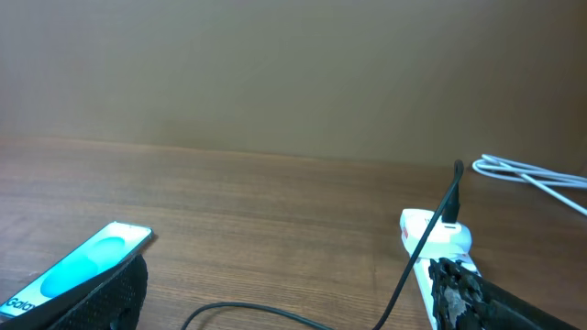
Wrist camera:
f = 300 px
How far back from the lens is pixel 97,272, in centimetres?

31.7cm

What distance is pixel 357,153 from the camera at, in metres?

0.628m

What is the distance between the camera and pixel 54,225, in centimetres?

40.2cm

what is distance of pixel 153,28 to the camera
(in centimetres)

56.3cm

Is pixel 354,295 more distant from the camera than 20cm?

yes

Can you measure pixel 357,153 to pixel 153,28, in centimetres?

47.0cm

